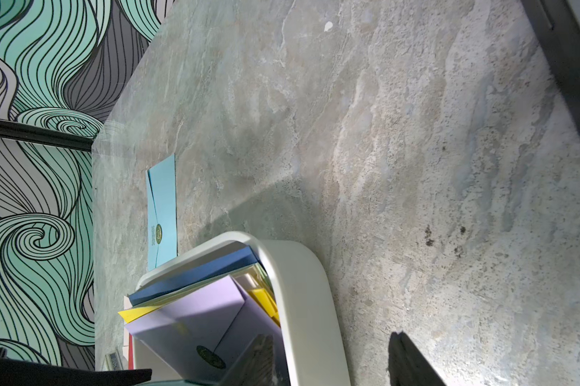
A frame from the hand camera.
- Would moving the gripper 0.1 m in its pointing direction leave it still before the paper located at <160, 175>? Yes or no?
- Yes.
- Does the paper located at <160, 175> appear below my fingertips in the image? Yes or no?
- No.
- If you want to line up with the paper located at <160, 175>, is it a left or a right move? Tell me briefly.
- I'm going with left.
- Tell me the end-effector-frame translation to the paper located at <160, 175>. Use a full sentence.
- The gripper should go 0.269 m to the left, 0.037 m down and 0.300 m forward.
